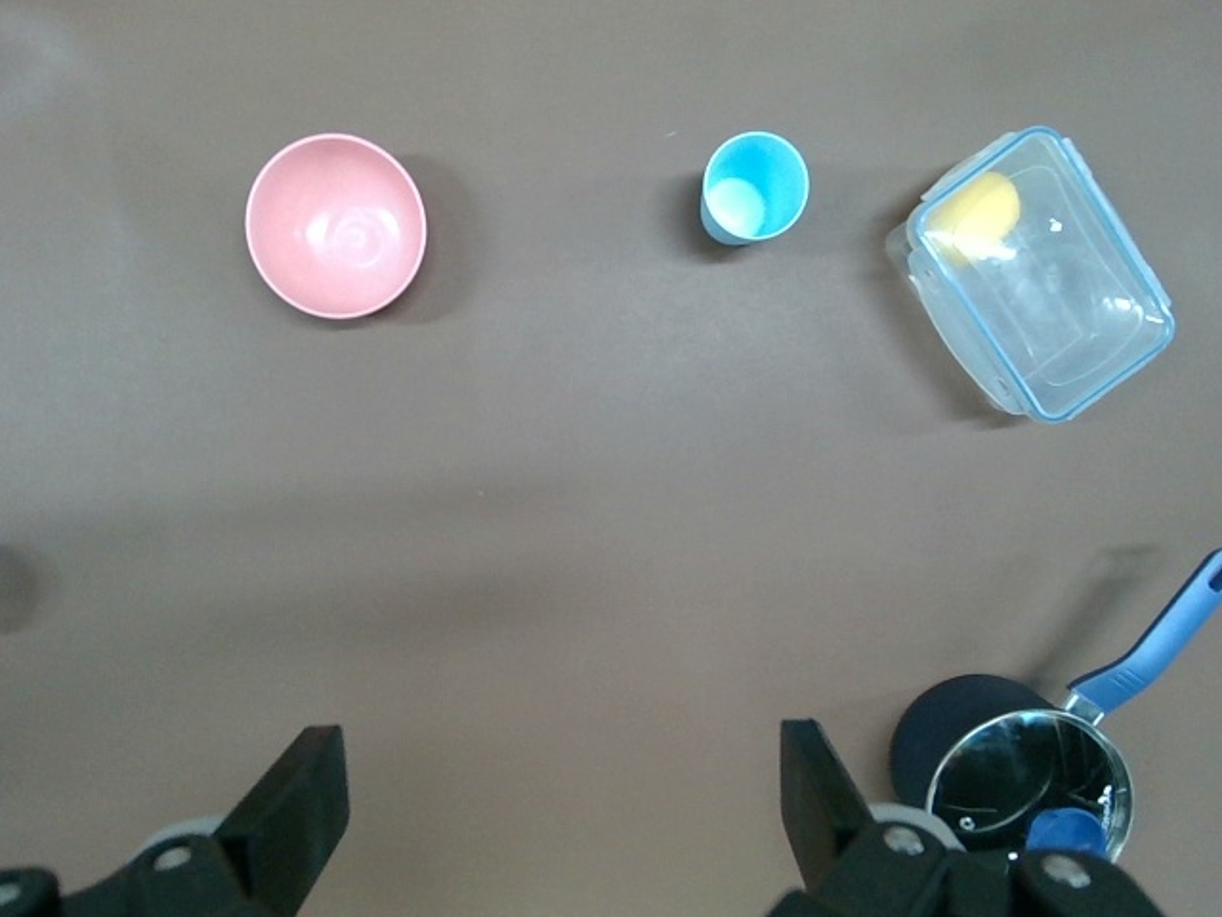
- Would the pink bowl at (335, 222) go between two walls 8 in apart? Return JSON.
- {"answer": true}
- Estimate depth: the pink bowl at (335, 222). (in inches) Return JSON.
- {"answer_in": 23.3}
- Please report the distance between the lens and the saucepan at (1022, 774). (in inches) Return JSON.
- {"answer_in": 24.6}
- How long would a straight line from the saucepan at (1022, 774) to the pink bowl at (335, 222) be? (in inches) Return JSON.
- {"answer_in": 29.0}
